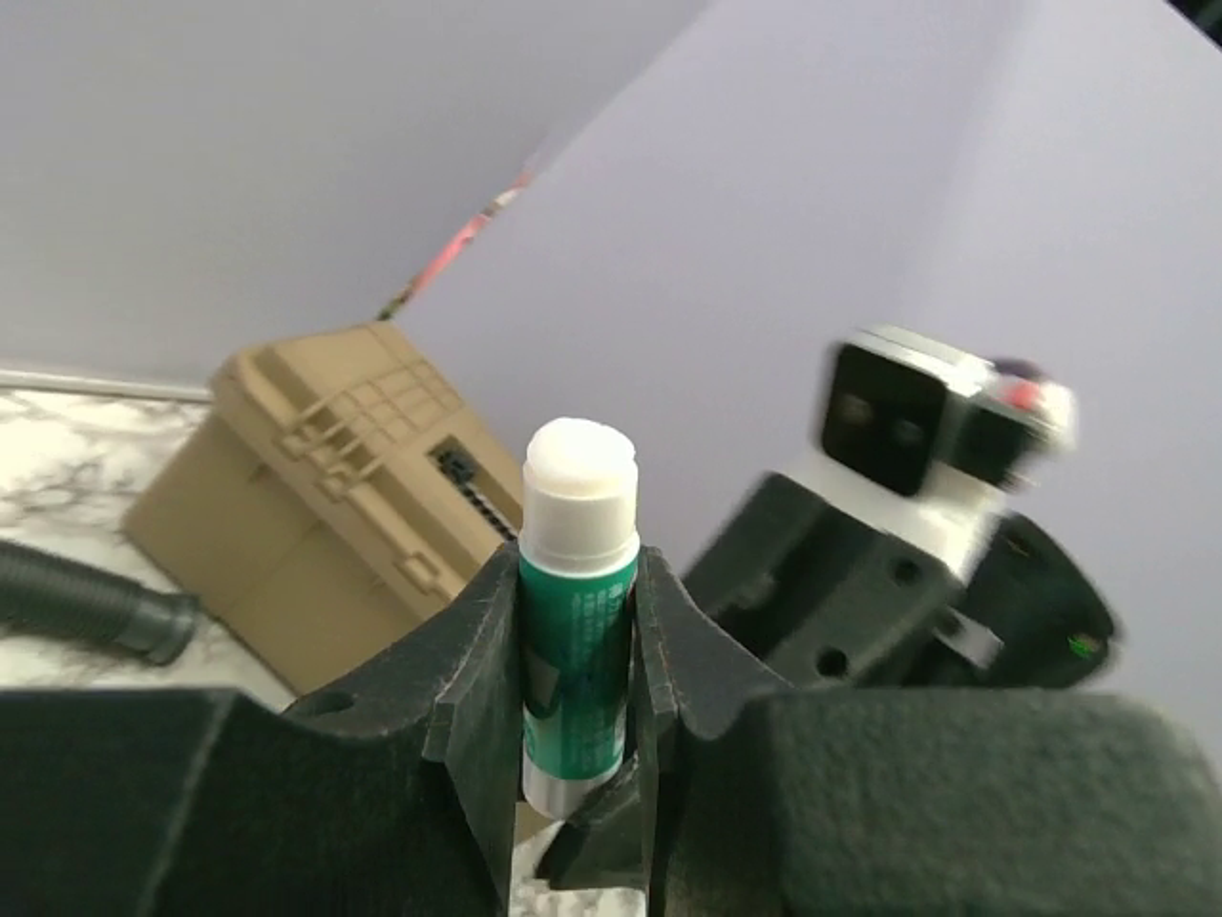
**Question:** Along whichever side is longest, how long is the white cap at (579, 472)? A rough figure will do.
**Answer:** About 1 inch.

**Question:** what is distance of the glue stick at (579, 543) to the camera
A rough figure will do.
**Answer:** About 5 inches.

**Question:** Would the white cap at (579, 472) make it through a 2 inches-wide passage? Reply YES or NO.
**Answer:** YES.

